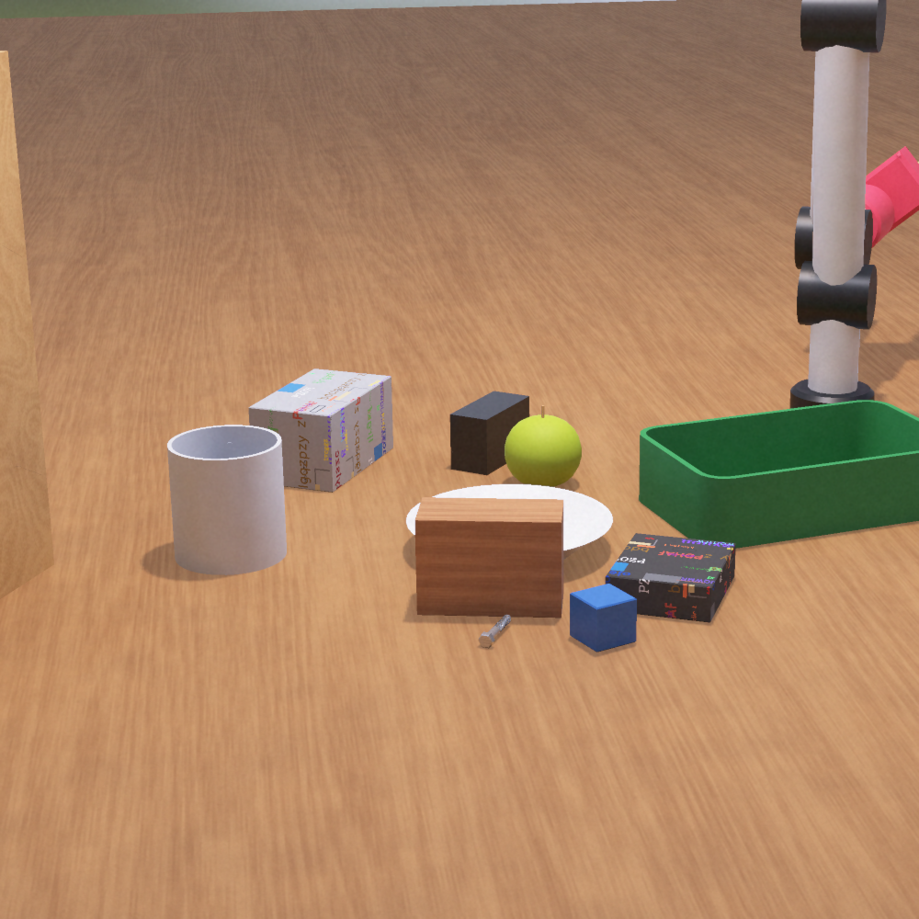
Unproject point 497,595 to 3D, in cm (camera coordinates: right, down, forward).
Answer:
(2.6, 9.3, 128.3)

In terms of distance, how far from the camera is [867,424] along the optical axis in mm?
1568

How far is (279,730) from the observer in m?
1.131

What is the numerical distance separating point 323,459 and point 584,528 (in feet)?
0.790

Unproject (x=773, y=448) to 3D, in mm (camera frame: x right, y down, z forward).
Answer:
(258, -9, 1547)

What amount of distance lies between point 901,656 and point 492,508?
28.9 cm

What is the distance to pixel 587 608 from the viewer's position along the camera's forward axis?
1.229 meters

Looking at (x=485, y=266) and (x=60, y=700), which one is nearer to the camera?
(x=60, y=700)

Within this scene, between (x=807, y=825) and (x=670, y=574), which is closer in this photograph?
(x=807, y=825)

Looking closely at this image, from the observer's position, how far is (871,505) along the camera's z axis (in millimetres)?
1433

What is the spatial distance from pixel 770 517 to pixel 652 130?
2030 mm

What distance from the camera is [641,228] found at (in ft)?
8.289

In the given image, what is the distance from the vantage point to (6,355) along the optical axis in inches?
51.57

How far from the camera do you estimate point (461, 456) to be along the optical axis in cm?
157.7

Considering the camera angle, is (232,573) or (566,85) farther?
(566,85)

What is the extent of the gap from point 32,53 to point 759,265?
2877mm

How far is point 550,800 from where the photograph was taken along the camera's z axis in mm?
1043
